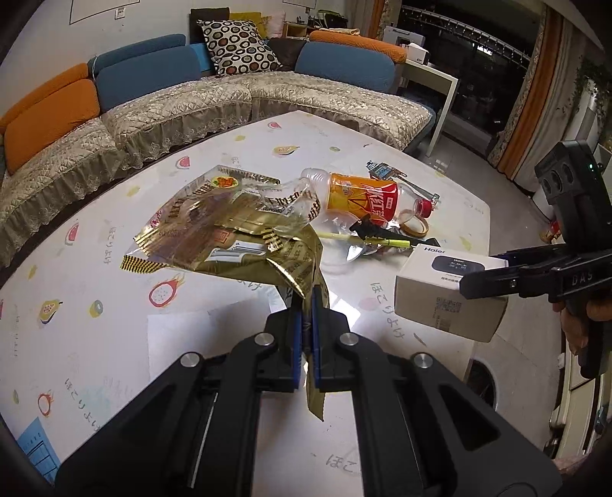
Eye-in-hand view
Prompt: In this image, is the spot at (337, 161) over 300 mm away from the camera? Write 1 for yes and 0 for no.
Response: 1

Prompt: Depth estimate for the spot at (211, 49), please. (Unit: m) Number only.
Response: 1.244

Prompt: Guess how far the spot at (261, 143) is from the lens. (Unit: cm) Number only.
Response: 51.8

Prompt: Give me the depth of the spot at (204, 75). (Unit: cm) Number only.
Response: 133.4

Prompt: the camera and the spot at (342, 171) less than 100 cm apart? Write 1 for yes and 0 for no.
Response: 1

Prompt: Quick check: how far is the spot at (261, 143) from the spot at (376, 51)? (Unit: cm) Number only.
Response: 140.3

